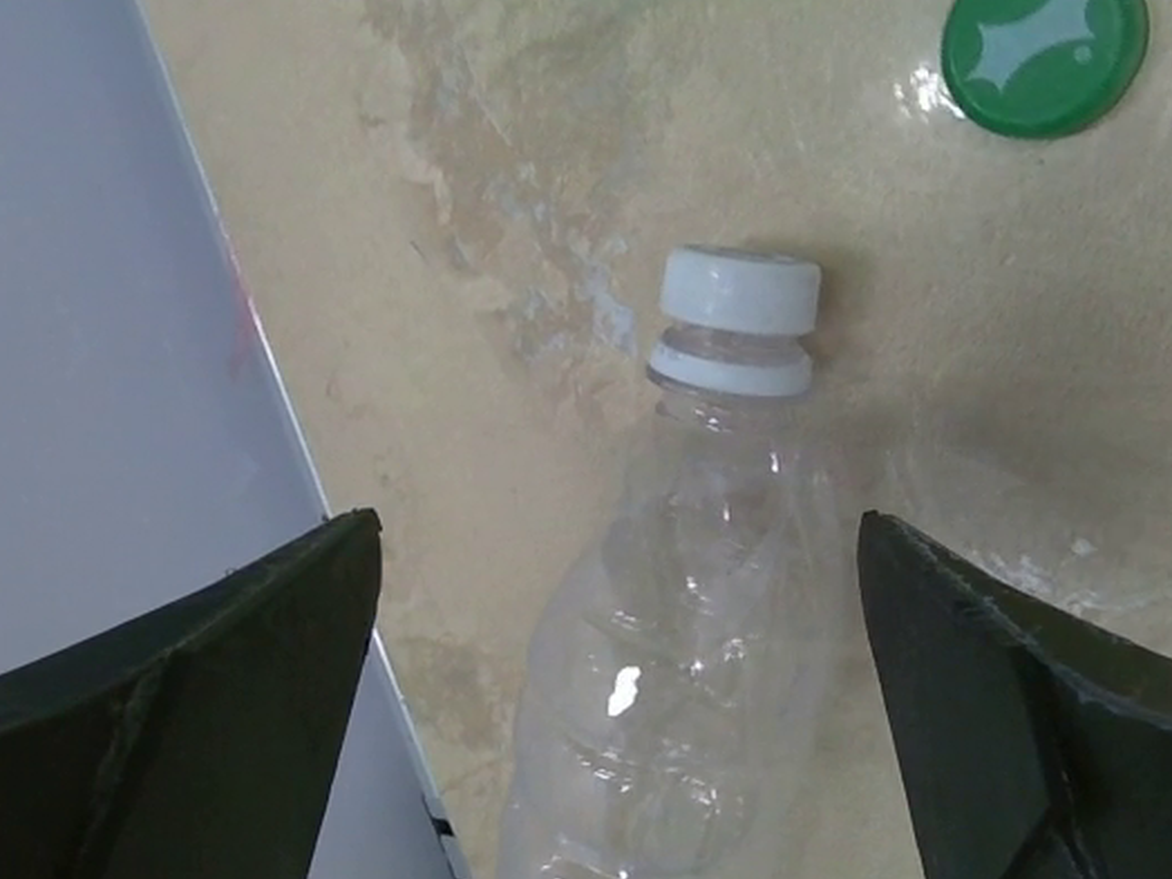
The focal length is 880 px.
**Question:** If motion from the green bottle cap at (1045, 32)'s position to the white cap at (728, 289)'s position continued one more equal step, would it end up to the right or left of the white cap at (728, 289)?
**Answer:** left

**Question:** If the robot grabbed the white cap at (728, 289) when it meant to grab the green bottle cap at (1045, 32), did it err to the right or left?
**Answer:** left

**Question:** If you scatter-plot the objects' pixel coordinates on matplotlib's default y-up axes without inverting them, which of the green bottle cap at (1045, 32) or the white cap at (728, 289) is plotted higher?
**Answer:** the white cap

